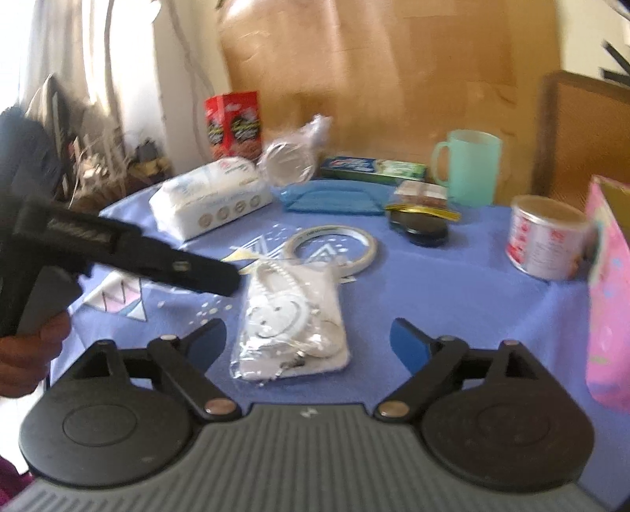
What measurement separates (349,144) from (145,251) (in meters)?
0.556

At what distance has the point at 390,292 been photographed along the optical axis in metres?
0.225

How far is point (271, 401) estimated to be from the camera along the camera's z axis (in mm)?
150

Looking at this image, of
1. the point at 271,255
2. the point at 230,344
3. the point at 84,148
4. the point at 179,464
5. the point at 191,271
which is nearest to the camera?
the point at 179,464

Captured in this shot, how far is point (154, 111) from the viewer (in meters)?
0.746

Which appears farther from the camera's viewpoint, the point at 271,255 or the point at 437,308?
the point at 271,255

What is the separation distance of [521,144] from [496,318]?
371mm

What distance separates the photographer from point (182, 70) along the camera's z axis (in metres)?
0.713

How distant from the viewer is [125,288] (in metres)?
0.265

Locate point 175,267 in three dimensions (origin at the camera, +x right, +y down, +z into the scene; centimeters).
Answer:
(-5.9, 0.7, 12.2)

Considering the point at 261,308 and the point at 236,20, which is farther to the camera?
the point at 236,20

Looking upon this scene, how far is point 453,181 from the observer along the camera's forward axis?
39.5cm

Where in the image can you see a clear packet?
(291, 315)

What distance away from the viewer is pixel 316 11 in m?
0.464

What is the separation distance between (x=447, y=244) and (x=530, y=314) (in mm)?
125

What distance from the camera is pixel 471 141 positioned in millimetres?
383

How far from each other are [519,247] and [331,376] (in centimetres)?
20.7

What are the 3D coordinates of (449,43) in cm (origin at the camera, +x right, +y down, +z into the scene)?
(24.3, -35.5, 36.0)
